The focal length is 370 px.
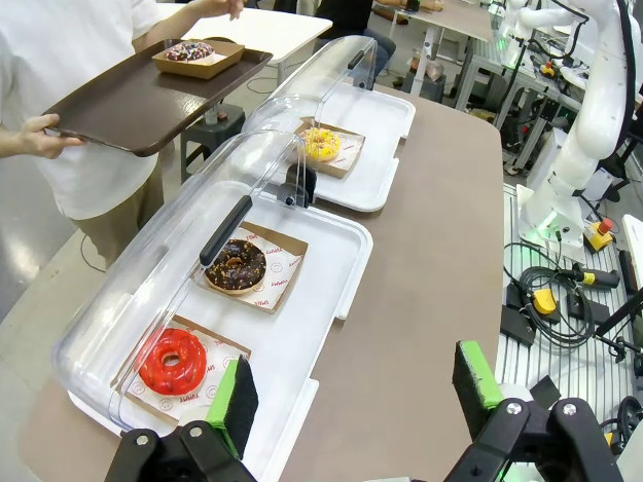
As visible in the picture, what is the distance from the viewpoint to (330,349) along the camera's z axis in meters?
0.497

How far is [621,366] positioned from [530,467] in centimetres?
41.8

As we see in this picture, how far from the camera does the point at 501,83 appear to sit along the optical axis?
84.14 inches

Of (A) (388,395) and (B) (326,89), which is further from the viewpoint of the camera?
(B) (326,89)

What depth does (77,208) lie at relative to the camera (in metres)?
0.694

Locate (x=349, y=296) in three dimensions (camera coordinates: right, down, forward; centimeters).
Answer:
(3.9, 7.8, 52.0)

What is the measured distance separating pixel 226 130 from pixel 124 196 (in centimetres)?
86.2

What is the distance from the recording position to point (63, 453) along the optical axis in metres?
0.339

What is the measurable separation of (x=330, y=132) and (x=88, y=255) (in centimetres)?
137.2

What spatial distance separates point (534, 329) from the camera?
70.8cm

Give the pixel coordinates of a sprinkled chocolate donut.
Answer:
[187,52]

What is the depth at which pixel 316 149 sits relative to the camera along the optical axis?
2.407ft

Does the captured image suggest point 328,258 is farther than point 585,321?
No

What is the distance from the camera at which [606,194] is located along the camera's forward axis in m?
2.175

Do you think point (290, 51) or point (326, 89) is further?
point (290, 51)

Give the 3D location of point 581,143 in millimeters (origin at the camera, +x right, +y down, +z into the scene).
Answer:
(621, -236, 718)

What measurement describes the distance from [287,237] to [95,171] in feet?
1.441

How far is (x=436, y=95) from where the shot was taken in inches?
85.66
